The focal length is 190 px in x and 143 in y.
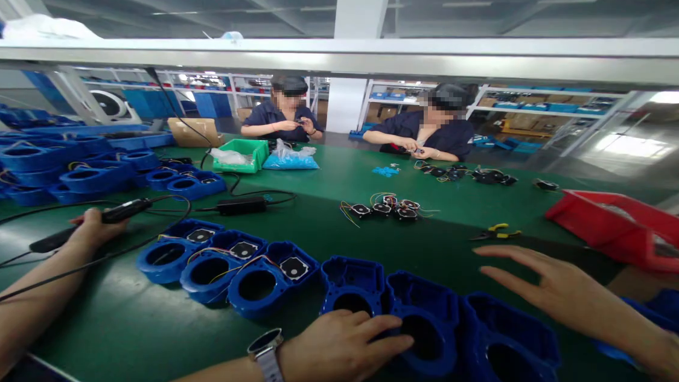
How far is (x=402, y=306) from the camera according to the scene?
294 millimetres

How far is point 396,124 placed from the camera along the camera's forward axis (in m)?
1.06

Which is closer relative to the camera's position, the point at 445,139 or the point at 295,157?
the point at 295,157

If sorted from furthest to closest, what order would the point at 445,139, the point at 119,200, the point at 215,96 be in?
the point at 215,96 → the point at 445,139 → the point at 119,200

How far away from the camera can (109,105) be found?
3.476 feet

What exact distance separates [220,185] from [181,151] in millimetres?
502

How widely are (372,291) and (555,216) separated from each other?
2.217 ft

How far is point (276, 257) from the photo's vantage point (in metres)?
0.34

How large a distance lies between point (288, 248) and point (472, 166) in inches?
38.55

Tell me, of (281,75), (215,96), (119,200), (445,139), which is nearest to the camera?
(119,200)

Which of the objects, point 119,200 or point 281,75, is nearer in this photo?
point 119,200

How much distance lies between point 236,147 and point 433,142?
995mm

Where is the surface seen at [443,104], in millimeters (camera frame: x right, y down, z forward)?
(434, -484, 816)

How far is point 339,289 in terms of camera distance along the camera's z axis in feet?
0.99

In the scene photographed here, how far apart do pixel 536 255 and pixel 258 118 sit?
51.00 inches

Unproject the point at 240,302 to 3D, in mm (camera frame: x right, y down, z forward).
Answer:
(-142, 212, 264)

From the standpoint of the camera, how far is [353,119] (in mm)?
3822

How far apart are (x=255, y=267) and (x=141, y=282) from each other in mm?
214

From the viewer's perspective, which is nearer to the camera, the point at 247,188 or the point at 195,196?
the point at 195,196

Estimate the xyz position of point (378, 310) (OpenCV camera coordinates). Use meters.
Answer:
(0.055, 0.229, 0.286)

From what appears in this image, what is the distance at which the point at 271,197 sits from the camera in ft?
1.91

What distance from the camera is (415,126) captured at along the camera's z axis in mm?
1024

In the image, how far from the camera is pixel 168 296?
30.2 cm
